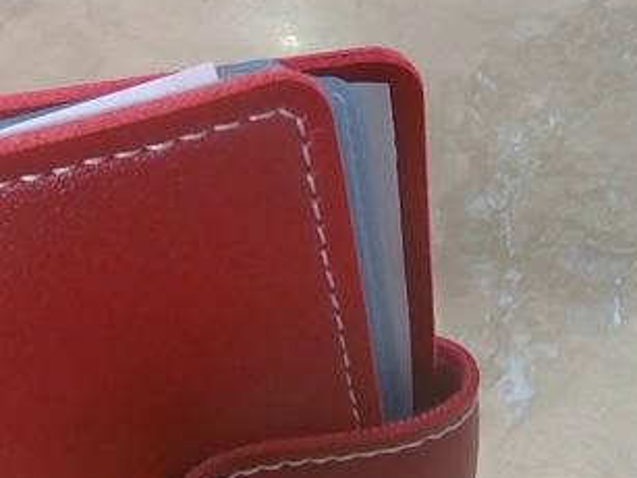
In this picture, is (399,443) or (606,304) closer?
(399,443)

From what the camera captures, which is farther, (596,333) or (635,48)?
(635,48)

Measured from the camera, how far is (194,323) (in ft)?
0.261

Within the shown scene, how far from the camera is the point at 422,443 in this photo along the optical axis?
3.70 inches

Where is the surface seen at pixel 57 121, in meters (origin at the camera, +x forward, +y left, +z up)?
(0.073, 0.024, 0.011)

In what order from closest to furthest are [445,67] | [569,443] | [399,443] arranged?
[399,443], [569,443], [445,67]

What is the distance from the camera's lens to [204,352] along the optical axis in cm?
8.1

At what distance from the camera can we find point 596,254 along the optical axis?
0.319 meters

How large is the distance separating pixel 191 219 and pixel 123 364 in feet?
0.060

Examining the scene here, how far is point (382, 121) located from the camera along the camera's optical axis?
8.5 cm

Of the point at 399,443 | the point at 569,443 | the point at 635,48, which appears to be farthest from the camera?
the point at 635,48

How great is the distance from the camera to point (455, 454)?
98 millimetres

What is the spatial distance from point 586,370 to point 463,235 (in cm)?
6.8

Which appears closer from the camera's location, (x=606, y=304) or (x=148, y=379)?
(x=148, y=379)

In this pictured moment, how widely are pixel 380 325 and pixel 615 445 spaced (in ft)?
0.759

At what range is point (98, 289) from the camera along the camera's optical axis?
0.250 feet

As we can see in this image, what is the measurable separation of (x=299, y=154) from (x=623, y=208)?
0.274 meters

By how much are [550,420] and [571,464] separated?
0.016 metres

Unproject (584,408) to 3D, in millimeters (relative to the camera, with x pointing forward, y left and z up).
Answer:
(301, -91, -59)

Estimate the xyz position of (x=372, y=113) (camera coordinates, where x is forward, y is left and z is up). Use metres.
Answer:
(0.083, -0.005, 0.012)

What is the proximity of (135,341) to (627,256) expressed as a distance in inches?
10.54

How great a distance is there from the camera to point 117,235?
7.3 centimetres

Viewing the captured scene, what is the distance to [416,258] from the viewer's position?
3.77 inches
